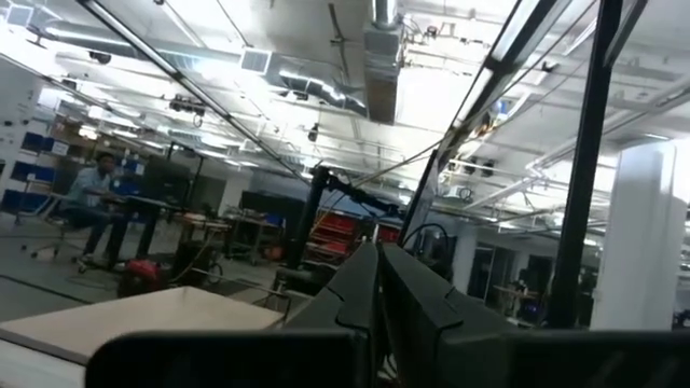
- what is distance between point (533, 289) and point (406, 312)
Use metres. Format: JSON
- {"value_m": 5.7}
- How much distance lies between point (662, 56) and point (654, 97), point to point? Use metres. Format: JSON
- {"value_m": 0.5}
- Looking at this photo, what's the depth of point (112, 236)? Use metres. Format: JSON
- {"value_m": 4.2}
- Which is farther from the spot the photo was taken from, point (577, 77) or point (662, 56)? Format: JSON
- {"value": "point (577, 77)"}
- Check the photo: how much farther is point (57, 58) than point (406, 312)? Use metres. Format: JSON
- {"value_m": 4.8}
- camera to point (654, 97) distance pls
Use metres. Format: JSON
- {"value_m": 2.9}
